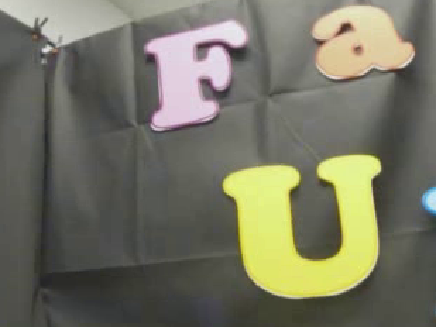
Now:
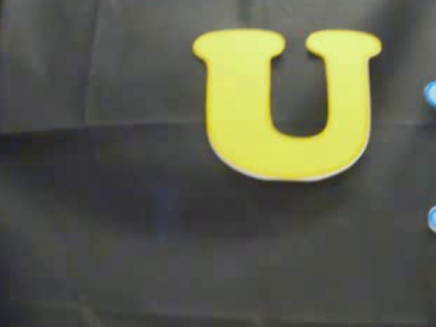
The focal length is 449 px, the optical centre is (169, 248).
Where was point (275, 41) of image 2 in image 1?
[291, 174]
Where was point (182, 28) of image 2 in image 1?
[211, 168]
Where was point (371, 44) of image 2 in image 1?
[373, 164]
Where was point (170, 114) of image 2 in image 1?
[209, 250]
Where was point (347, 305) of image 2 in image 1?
out of view
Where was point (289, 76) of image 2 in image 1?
[306, 204]
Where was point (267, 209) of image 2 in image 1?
[299, 319]
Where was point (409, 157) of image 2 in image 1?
[415, 260]
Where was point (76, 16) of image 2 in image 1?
[119, 160]
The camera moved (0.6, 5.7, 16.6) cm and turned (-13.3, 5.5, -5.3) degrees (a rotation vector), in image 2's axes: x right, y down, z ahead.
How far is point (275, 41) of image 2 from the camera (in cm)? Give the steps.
Same point in image 1: (291, 174)
Lens distortion: too large to triangulate
Depth by eye ≈ 74.6 cm
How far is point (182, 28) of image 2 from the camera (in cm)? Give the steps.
Same point in image 1: (211, 168)
Lens distortion: too large to triangulate
Depth by eye ≈ 81.5 cm
